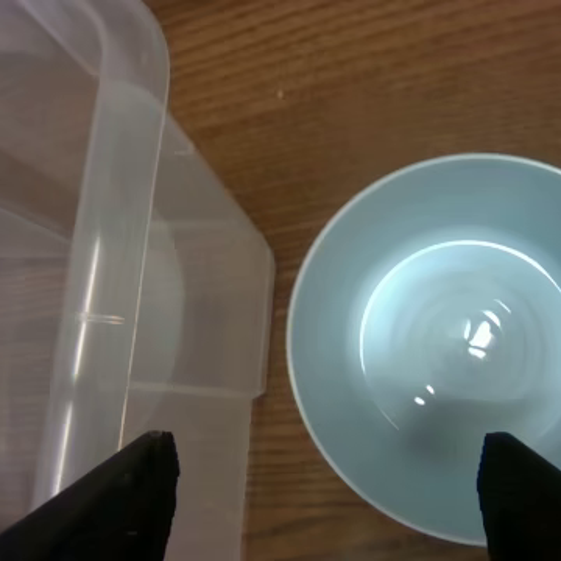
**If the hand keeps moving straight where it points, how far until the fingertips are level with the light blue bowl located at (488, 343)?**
Around 9.9 cm

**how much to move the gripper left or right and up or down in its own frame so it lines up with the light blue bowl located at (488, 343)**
6.6 cm right, 3.5 cm down

